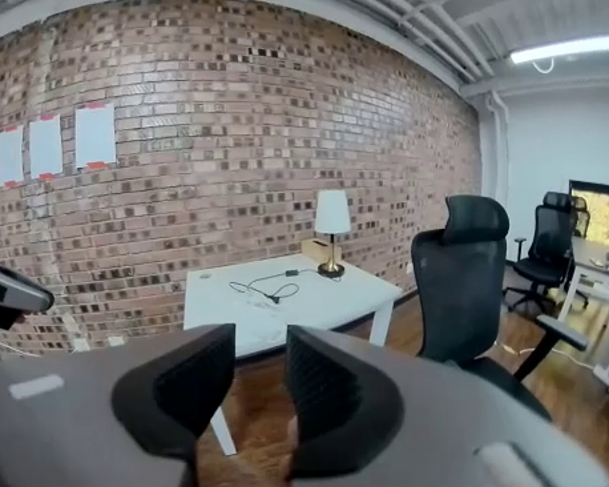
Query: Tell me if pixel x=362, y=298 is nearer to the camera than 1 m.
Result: yes
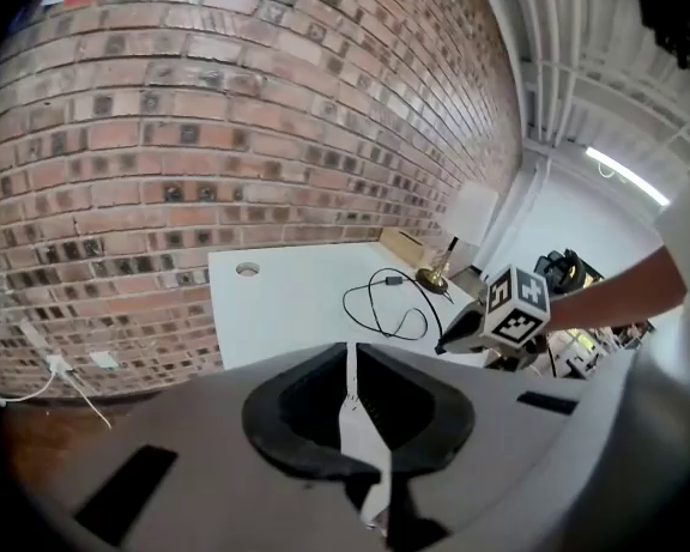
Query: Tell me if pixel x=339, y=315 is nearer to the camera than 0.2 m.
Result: no
